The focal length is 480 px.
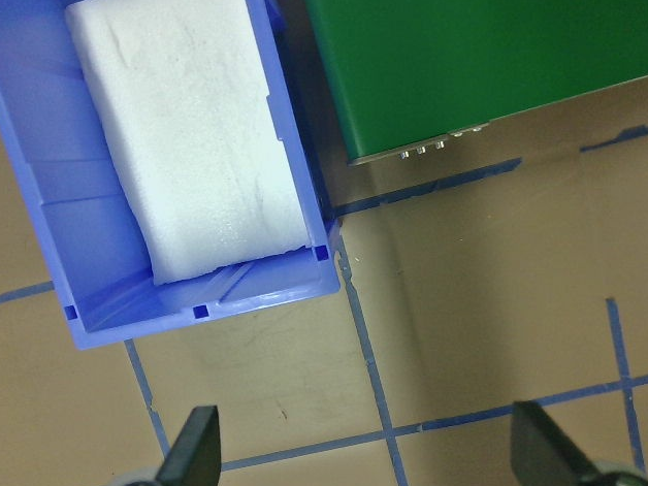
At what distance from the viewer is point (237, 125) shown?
417 mm

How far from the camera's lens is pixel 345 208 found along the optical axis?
45.6 cm

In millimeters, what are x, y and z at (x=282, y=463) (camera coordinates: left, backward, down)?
(44, -507, 234)

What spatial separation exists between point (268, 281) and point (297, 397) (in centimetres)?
18.5

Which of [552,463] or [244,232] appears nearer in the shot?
[552,463]

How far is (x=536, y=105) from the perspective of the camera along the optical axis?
0.358m

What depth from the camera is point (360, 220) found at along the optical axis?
0.456m

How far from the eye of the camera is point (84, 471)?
20.72 inches

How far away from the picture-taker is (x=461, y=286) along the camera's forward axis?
460 millimetres

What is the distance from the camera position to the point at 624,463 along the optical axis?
478 millimetres

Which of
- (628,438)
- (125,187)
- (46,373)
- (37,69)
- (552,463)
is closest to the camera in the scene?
(552,463)

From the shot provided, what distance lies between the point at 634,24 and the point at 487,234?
19.7 centimetres

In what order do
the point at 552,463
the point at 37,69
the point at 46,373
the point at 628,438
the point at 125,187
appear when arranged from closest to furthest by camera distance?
1. the point at 552,463
2. the point at 37,69
3. the point at 125,187
4. the point at 628,438
5. the point at 46,373

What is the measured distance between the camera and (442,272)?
18.09 inches

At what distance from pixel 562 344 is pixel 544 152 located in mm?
186

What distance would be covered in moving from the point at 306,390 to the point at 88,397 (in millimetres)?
236

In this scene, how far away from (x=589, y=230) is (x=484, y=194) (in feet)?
0.340

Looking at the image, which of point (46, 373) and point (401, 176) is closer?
point (401, 176)

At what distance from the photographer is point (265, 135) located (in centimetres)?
41.6

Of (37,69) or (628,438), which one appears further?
(628,438)

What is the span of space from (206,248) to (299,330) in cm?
12.5

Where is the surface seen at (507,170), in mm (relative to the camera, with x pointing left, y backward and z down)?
(-168, -439, -66)

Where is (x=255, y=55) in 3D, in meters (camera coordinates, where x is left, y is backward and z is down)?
(0.058, -0.406, -0.159)
